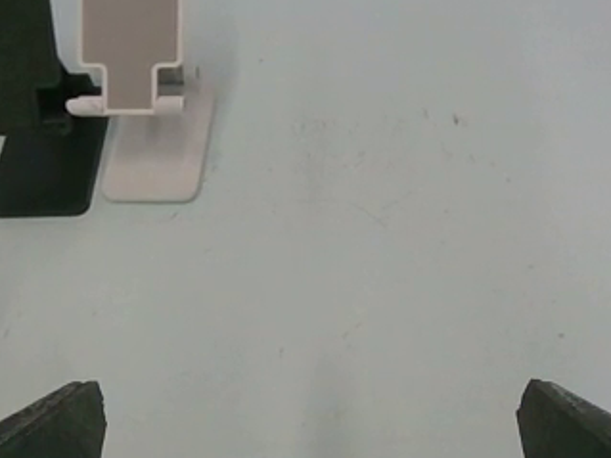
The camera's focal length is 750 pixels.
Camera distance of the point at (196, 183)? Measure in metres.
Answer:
Looks like 0.506 m.
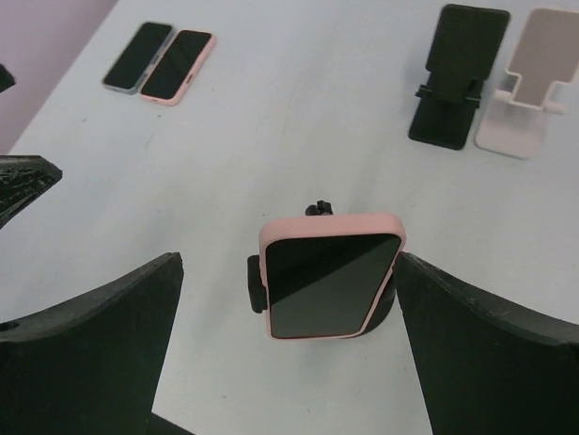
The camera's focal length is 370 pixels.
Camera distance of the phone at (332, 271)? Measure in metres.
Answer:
Looks like 0.212 m.
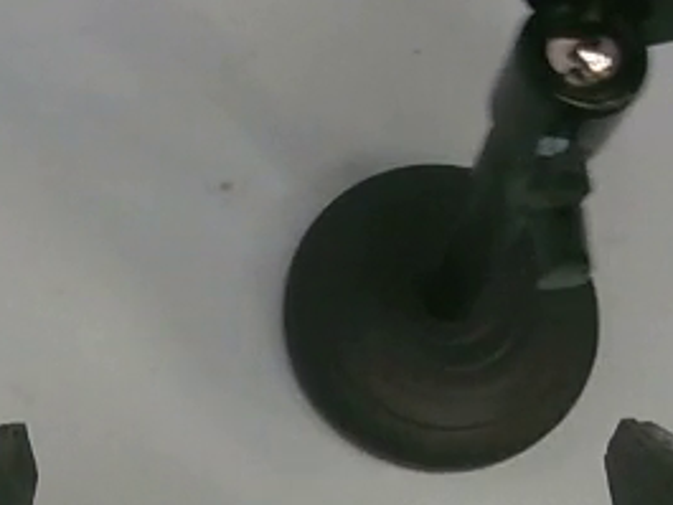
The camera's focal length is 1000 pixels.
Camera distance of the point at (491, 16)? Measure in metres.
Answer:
Looks like 0.408 m.
